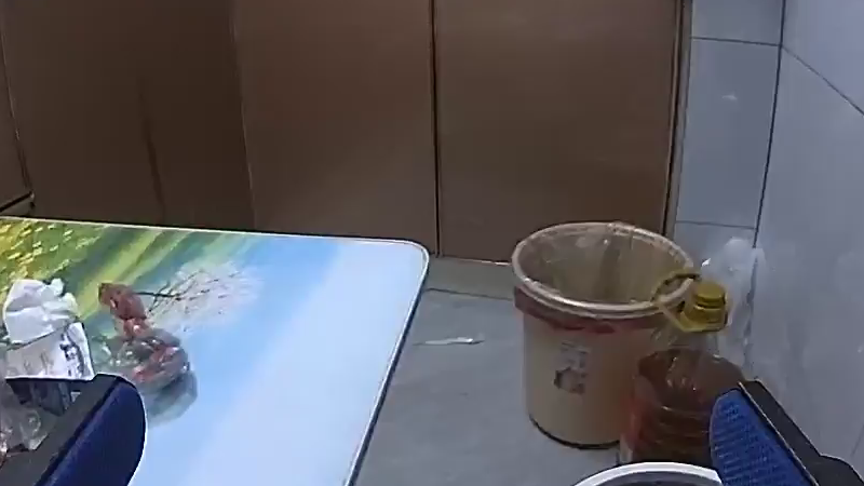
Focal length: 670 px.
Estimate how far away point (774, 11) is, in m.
0.866
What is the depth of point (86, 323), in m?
0.497
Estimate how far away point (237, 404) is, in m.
0.412
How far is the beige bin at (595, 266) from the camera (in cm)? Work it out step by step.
Physical size ≈ 34.6 cm
Edges: (534, 421), (617, 223)
Size in the image = √((617 - 534)² + (421 - 223)²) = 215 px
Distance = focal length × physical size / size in the image = 670 × 34.6 / 215 = 107.8 cm
